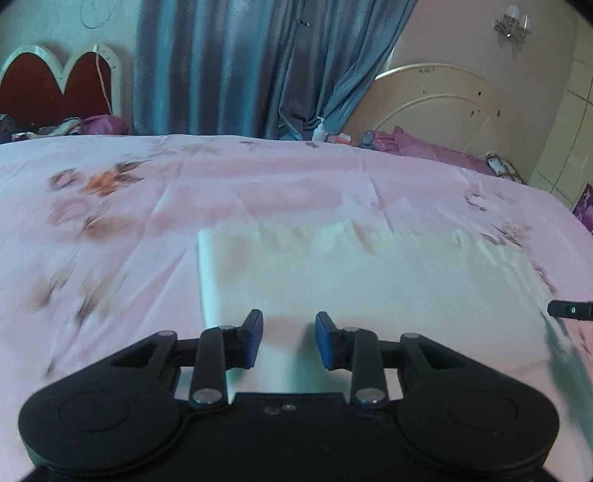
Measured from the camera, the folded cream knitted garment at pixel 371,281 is 22 centimetres away.
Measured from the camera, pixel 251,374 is 15 centimetres away.
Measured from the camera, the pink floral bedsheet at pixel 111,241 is 20 centimetres away.
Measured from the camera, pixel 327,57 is 115 centimetres away.
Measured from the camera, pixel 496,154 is 165 centimetres away.
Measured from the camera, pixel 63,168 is 25 centimetres away.
